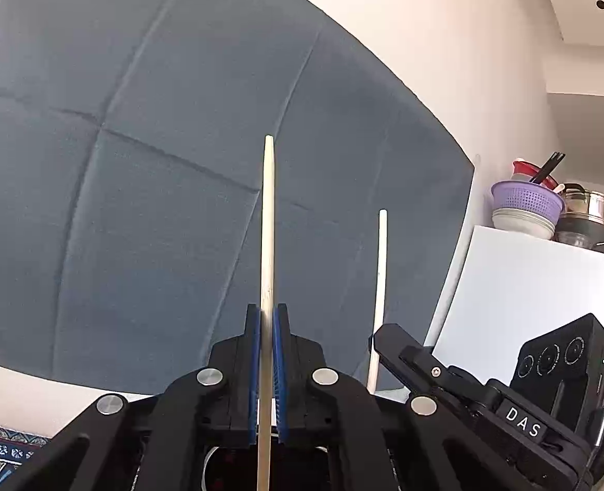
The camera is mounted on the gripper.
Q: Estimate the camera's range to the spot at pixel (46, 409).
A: 26.9 centimeters.
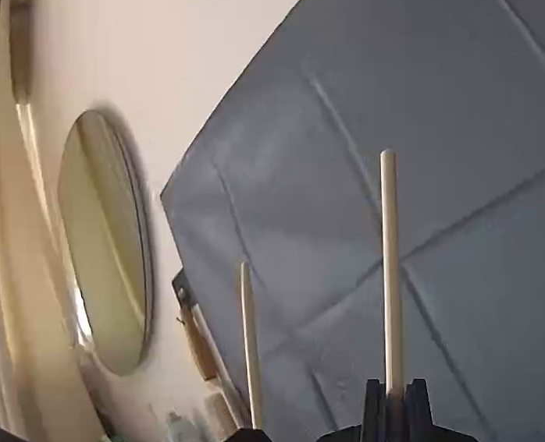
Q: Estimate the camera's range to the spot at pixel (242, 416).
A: 66.6 centimeters.
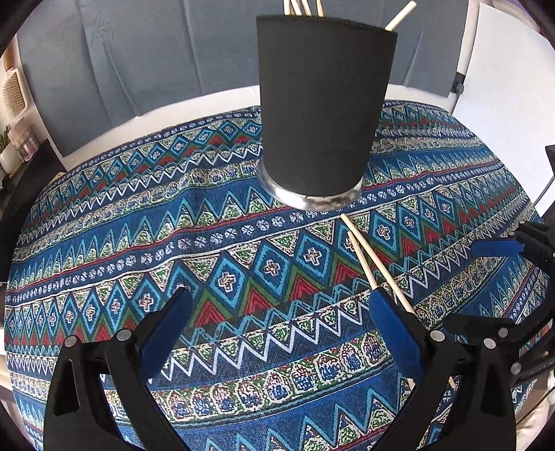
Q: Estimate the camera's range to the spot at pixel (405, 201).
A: 21.3 centimeters.
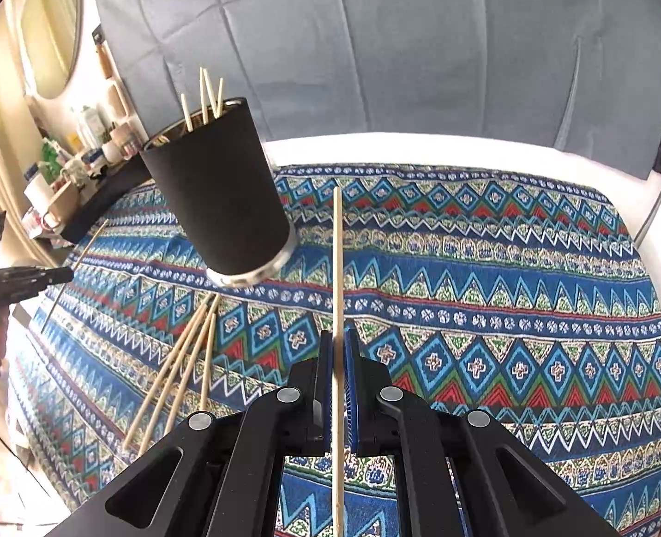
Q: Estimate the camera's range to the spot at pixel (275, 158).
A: 49.7 centimeters.
